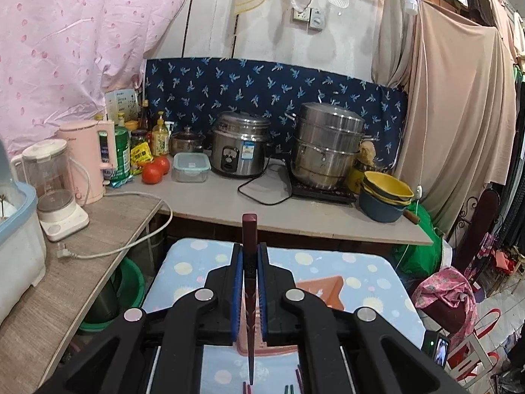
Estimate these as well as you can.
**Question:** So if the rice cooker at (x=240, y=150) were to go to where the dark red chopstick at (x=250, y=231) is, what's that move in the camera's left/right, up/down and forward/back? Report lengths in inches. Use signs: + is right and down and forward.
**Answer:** (1.5, 6.9, -32.2)

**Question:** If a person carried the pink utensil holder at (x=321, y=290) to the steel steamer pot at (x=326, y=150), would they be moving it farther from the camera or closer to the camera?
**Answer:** farther

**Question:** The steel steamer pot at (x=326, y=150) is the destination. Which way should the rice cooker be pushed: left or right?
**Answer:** right

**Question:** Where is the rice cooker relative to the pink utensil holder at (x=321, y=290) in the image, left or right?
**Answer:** left

